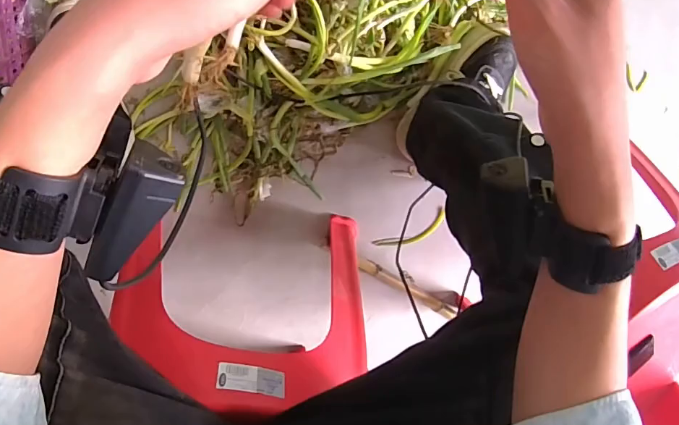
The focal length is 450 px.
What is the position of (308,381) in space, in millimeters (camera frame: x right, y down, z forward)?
(-31, 194, 489)

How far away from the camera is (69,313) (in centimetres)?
26.4

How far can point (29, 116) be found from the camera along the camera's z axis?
131 mm

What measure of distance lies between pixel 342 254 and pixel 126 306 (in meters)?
0.368

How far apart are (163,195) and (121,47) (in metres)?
0.077

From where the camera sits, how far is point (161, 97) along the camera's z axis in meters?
0.680

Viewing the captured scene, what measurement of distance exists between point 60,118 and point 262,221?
69.6 centimetres

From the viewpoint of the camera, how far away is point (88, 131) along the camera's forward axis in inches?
6.16

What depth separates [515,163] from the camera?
0.251m

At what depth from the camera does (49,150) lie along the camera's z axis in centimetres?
14.3

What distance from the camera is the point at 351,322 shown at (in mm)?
638

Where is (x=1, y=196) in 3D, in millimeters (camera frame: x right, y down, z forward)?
(-125, -11, 133)

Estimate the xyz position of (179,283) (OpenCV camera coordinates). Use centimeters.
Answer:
(-32.5, 14.4, 86.1)

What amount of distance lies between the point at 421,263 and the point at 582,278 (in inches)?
29.35

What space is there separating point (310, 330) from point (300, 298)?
0.313 ft

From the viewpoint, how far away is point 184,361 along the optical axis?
1.450 feet

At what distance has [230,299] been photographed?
0.913 metres
